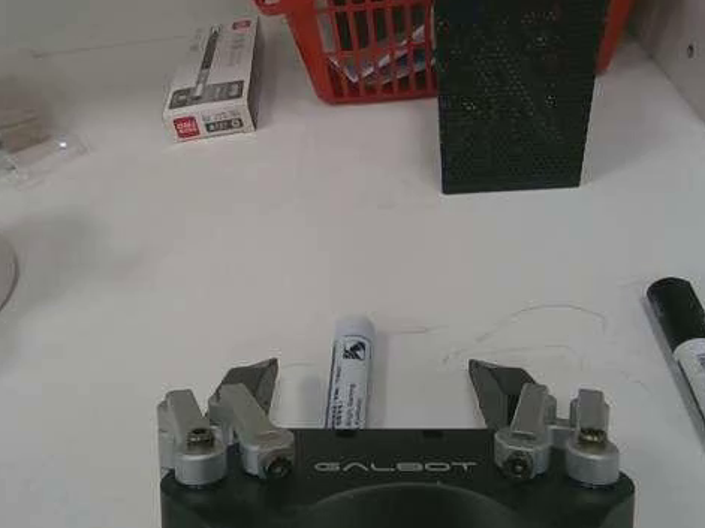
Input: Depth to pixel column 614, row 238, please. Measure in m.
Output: Depth: 0.28 m.
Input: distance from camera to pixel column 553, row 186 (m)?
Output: Depth: 0.30 m.
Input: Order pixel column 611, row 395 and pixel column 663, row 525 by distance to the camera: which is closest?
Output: Closer: pixel column 663, row 525
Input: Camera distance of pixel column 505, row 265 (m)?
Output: I'd estimate 0.27 m.
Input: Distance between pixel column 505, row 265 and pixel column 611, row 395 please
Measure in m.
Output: I'd say 0.08 m.
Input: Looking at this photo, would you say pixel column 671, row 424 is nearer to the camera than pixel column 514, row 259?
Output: yes
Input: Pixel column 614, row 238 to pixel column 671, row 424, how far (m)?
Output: My estimate is 0.10 m.
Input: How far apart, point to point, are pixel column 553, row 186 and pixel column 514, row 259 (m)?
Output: About 0.06 m.
